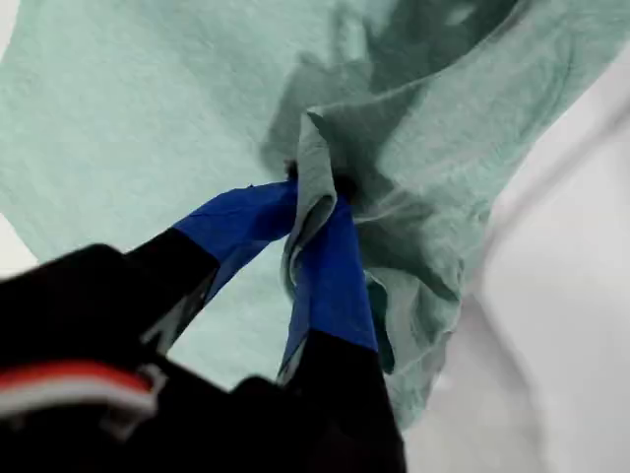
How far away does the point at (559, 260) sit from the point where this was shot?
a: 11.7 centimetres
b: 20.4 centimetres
b: 20.4 centimetres
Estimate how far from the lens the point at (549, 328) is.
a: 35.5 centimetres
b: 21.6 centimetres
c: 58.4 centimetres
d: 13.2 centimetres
b: 21.6 centimetres
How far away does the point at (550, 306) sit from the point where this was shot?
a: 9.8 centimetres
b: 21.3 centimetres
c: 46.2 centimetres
b: 21.3 centimetres
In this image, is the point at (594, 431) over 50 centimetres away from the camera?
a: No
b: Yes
a: No
